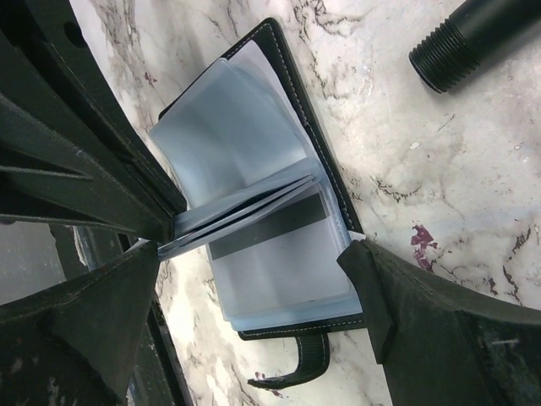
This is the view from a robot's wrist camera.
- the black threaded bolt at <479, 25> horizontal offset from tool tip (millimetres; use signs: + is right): +70
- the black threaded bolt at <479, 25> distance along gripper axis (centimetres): 3
